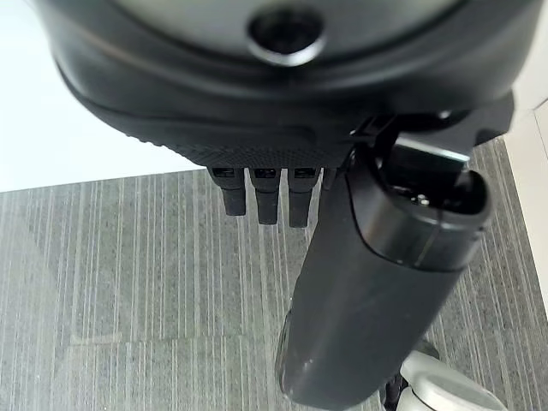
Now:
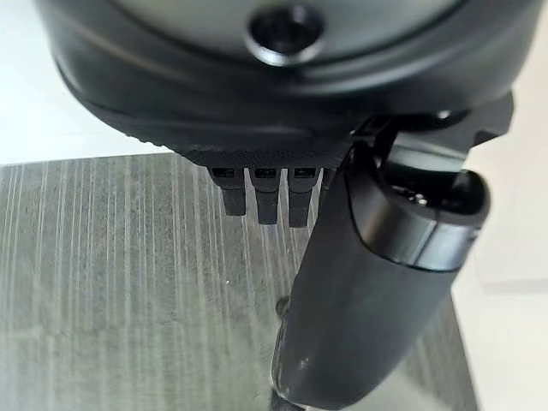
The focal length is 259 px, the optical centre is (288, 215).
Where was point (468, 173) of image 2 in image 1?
on the gripper
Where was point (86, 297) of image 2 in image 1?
[160, 307]
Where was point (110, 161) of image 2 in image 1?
[179, 175]
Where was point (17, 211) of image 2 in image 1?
[99, 224]
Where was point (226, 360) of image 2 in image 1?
hidden
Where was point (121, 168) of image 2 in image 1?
[189, 182]
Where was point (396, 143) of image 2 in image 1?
on the gripper
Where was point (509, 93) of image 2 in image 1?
on the gripper
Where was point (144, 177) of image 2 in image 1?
[210, 191]
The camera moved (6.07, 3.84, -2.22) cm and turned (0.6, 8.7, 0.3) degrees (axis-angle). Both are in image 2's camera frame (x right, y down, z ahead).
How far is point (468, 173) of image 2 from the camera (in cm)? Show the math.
In image 1: it moves with the camera, so can't triangulate
Estimated depth ≈ 6.7 cm
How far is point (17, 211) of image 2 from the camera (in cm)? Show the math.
In image 1: (99, 224)
Lens distortion: small
Corrected for the turn = (99, 224) rotated by (-0.6, -8.7, -0.3) degrees = (31, 229)
Parallax in y = 229 − 211 = 18 px
Pixels from centre = 229 − 215 = 14 px
Depth = (focal length × move down − pixels from centre × move ahead) ÷ parallax = (259 × 3.84 − 14 × (-2.22)) ÷ 18 = (994.56 − (-31.08)) ÷ 18 = 1025.64 ÷ 18 = 57.0 cm
